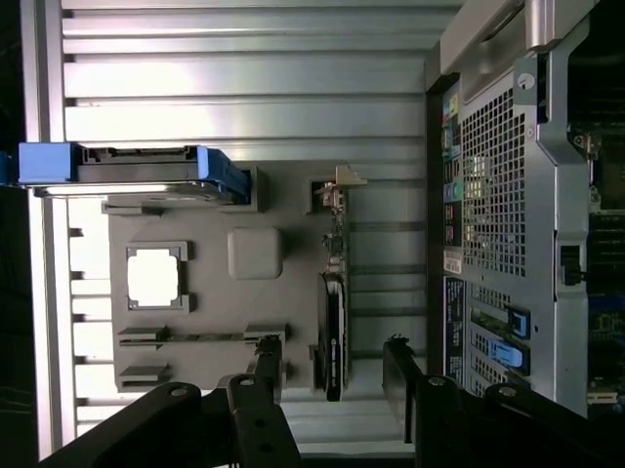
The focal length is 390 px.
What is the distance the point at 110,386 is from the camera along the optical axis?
360mm

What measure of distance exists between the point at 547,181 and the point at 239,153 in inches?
9.85

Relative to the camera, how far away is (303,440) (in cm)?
36.3

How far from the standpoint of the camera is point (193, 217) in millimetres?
348

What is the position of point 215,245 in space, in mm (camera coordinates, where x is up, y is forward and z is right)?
(-6, 349, -87)

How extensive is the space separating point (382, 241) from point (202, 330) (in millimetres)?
184

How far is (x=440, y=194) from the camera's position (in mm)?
337

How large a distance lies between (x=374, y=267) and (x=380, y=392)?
0.118 meters

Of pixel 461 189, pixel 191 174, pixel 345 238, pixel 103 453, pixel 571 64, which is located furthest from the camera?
pixel 571 64

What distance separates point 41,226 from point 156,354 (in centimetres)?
16.0

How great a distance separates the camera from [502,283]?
24.0cm

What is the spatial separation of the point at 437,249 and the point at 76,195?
27.6 cm

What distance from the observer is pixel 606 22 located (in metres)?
0.268

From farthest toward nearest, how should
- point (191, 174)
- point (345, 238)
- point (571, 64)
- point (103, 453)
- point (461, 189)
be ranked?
point (571, 64)
point (461, 189)
point (345, 238)
point (191, 174)
point (103, 453)

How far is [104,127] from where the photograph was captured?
0.352 meters

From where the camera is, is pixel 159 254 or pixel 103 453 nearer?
pixel 103 453

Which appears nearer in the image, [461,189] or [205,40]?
[461,189]

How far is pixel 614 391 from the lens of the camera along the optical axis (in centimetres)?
33.7

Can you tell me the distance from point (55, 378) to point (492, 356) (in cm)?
38.0

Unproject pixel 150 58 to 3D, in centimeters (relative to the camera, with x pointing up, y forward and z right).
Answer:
(16.6, 35.1, -14.8)

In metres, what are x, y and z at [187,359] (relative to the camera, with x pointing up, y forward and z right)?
(-0.110, 0.351, -0.114)

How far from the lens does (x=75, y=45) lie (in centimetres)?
35.1

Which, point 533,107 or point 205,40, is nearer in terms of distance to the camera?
point 533,107
